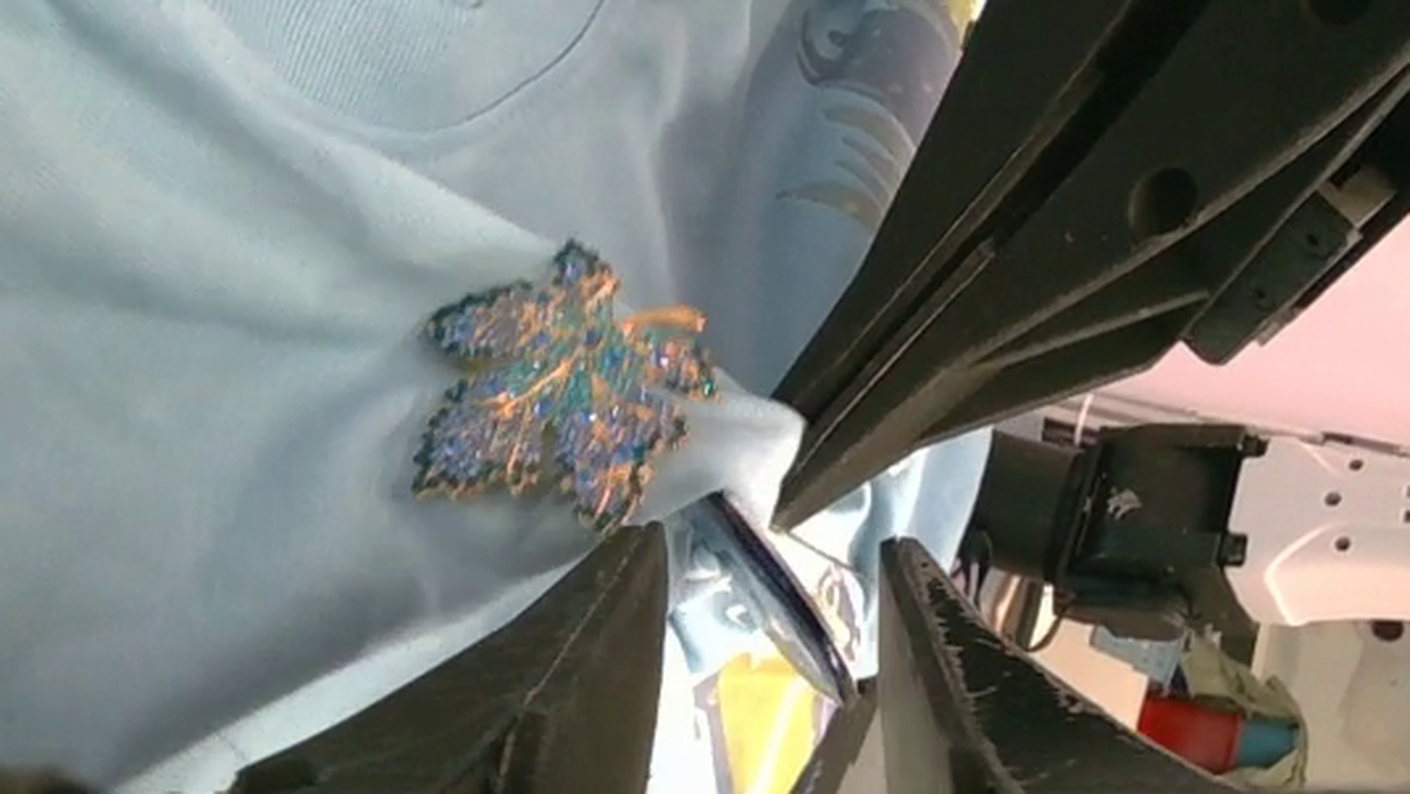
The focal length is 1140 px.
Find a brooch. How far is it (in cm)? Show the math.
Pixel: (561, 416)
Opposite edges: (546, 484), (594, 252)
Apparent size = √((594 - 546)² + (484 - 252)²) = 237 px
Physical size ≈ 3.5 cm
Depth = focal length × physical size / apparent size = 1140 × 3.5 / 237 = 16.8 cm
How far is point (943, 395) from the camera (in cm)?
17.5
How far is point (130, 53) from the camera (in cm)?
10.9
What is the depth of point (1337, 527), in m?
0.43
